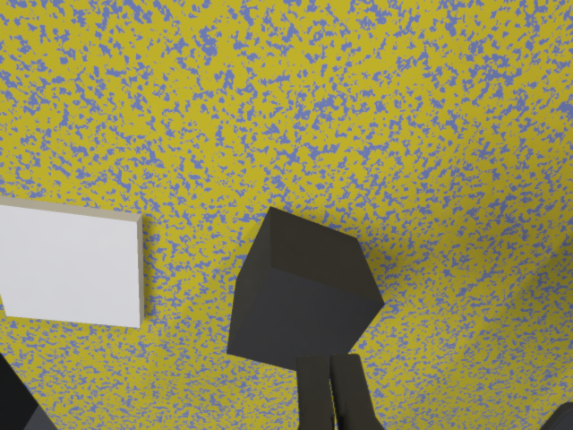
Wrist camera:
How far back from the lens is the block at pixel 301,293? No need to be exact.
0.16 metres

How far back from the lens is the surface at 315,103? No need to be exact.
0.18 metres

How far back from the lens is the surface at 422,21? No need to be exact.
0.17 metres

How far back from the lens is the surface at 440,19? No need to be exact.
0.17 metres

How far back from the lens is the tile at pixel 71,262? No need to be exact.
0.21 metres

How far back from the lens is the surface at 431,81? No need to be exact.
0.18 metres

Depth to the surface at 63,248, please. No need to be exact.
0.21 metres

camera to the surface at 442,226 distance pls
No need to be exact.
0.22 metres

